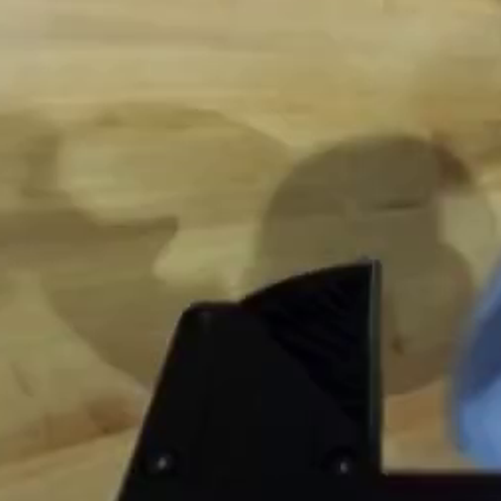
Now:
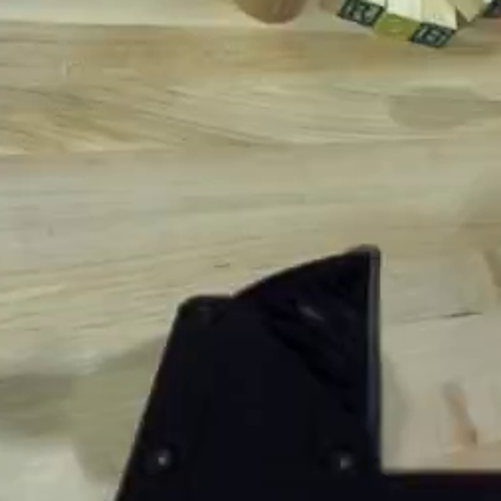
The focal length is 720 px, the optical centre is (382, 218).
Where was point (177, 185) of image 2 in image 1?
out of view
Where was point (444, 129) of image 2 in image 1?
out of view
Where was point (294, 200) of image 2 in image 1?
[212, 41]
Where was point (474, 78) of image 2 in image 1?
out of view
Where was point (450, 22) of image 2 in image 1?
out of view
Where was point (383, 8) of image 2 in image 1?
out of view
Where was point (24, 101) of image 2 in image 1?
out of view
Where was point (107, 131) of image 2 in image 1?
out of view
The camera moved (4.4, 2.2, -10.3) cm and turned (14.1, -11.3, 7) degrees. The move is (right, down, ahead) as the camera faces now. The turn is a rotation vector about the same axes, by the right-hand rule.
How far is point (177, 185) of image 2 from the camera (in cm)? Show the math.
In image 1: out of view, so can't triangulate
Depth by eye ≈ 47.0 cm
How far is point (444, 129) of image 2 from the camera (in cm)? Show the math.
In image 1: out of view, so can't triangulate
Depth by eye ≈ 57.2 cm
